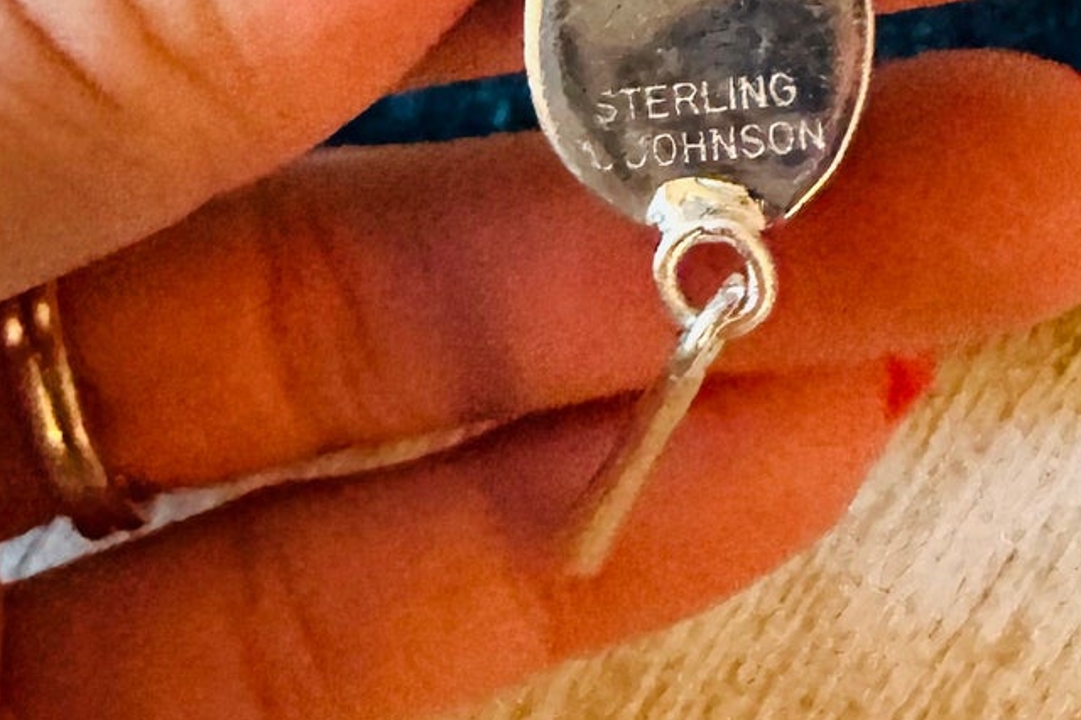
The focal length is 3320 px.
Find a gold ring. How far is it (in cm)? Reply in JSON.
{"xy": [63, 421], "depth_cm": 18.0}
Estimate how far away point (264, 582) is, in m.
0.181
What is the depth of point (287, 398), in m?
0.183
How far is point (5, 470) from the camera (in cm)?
18.5
